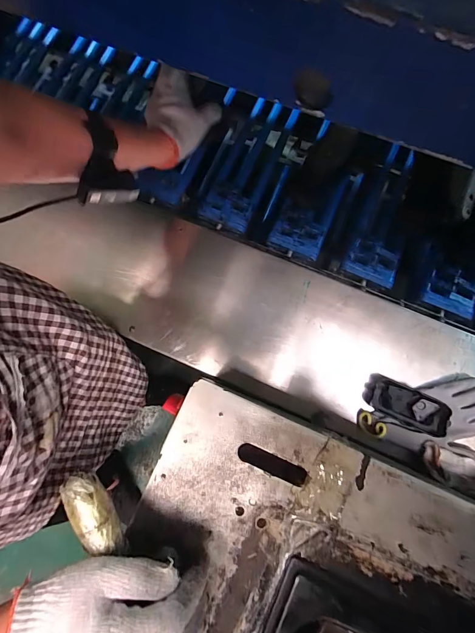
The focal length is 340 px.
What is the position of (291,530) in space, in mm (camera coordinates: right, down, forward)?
(57, 225, 358)

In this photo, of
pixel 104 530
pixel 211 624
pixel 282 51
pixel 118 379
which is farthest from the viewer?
pixel 118 379

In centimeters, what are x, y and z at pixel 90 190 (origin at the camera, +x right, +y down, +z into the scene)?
(-16.7, -14.3, 38.7)

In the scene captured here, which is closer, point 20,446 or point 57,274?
point 20,446

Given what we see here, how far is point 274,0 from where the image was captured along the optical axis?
190mm

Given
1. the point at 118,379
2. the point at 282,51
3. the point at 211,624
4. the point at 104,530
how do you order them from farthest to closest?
the point at 118,379, the point at 211,624, the point at 104,530, the point at 282,51

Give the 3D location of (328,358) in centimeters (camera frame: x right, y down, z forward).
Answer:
(14.6, 6.7, 54.5)

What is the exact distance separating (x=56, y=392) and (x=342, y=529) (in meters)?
0.35

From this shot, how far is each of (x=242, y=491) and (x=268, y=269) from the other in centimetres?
33.6

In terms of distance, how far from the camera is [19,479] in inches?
13.21

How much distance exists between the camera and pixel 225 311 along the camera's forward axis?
565 mm

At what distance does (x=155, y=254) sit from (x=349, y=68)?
0.44 metres

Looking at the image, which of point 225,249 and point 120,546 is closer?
point 120,546

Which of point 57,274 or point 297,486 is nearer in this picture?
point 297,486

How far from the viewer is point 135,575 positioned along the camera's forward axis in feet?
0.89

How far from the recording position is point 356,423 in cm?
51.9

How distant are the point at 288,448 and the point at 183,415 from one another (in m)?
0.12

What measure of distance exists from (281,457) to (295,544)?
0.09 m

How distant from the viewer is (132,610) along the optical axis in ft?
0.86

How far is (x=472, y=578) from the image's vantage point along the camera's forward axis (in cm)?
34.8

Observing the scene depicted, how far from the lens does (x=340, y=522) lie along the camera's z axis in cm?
35.8

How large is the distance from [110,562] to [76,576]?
0.091ft

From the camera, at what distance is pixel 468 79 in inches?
7.34
